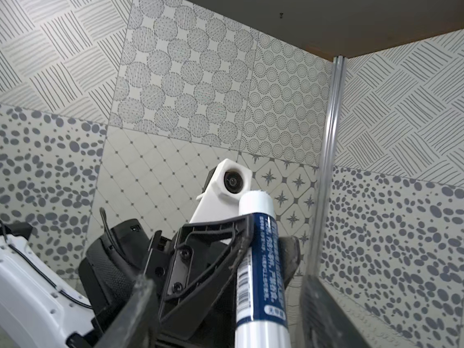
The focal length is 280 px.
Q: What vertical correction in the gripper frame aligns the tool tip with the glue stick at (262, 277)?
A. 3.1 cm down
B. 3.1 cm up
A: A
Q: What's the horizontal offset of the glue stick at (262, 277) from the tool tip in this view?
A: 1.7 cm to the right
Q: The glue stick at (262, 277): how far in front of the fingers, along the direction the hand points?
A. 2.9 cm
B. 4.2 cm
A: A
